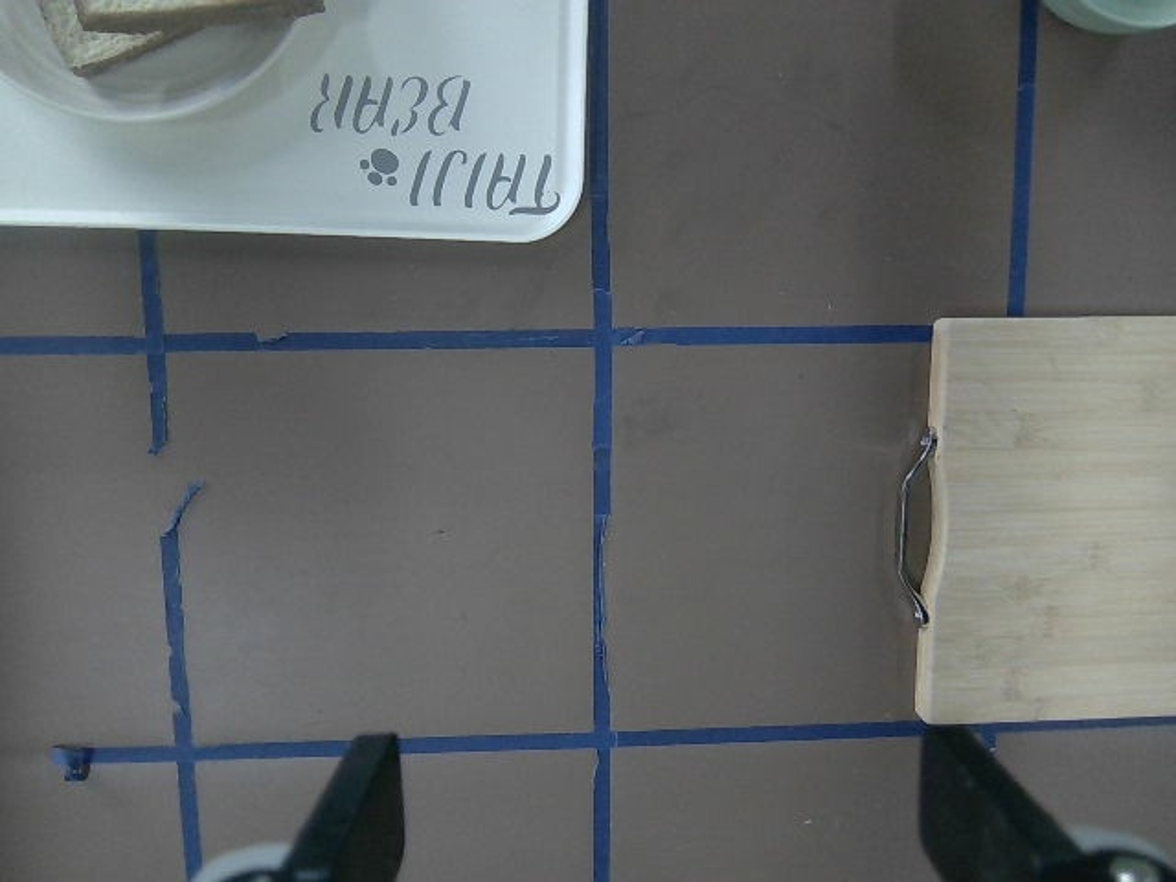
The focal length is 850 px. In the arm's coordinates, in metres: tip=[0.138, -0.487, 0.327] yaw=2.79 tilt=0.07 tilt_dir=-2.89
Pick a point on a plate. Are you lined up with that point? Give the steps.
Plate: at (197, 72)
Going straight down, the gripper lands at: (583, 501)
Gap right in the image ~ -0.195 m
Gap up in the image ~ 0.232 m
Image right, in the arm's axes = (cos(yaw), sin(yaw)) = (cos(2.79), sin(2.79)) = (-0.939, 0.344)
Image up, in the arm's axes = (-sin(yaw), cos(yaw)) = (-0.344, -0.939)
Move = gap right * image right + gap up * image up = -0.195 * (-0.939, 0.344) + 0.232 * (-0.344, -0.939) = (0.103, -0.285) m
Goal = tip + move = (0.138, -0.487) + (0.103, -0.285) = (0.241, -0.772) m
Length of the move = sqrt(0.103**2 + (-0.285)**2) = 0.303 m
Lined up (within 0.02 m)? 0.303 >= 0.02, so no
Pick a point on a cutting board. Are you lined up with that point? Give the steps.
Cutting board: at (1051, 561)
Going straight down, the gripper lands at: (583, 501)
Gap right in the image ~ 0.266 m
Gap up in the image ~ -0.041 m
Image right, in the arm's axes = (cos(yaw), sin(yaw)) = (cos(2.79), sin(2.79)) = (-0.939, 0.344)
Image up, in the arm's axes = (-sin(yaw), cos(yaw)) = (-0.344, -0.939)
Move = gap right * image right + gap up * image up = 0.266 * (-0.939, 0.344) + (-0.041) * (-0.344, -0.939) = (-0.236, 0.130) m
Goal = tip + move = (0.138, -0.487) + (-0.236, 0.130) = (-0.098, -0.357) m
Length of the move = sqrt((-0.236)**2 + 0.130**2) = 0.269 m
Lined up (within 0.02 m)? 0.269 >= 0.02, so no
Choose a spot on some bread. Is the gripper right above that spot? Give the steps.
Bread: at (87, 54)
Going straight down, the gripper lands at: (583, 501)
Gap right in the image ~ -0.242 m
Gap up in the image ~ 0.237 m
Image right, in the arm's axes = (cos(yaw), sin(yaw)) = (cos(2.79), sin(2.79)) = (-0.939, 0.344)
Image up, in the arm's axes = (-sin(yaw), cos(yaw)) = (-0.344, -0.939)
Move = gap right * image right + gap up * image up = -0.242 * (-0.939, 0.344) + 0.237 * (-0.344, -0.939) = (0.146, -0.306) m
Goal = tip + move = (0.138, -0.487) + (0.146, -0.306) = (0.284, -0.793) m
Length of the move = sqrt(0.146**2 + (-0.306)**2) = 0.339 m
Lined up (within 0.02 m)? 0.339 >= 0.02, so no
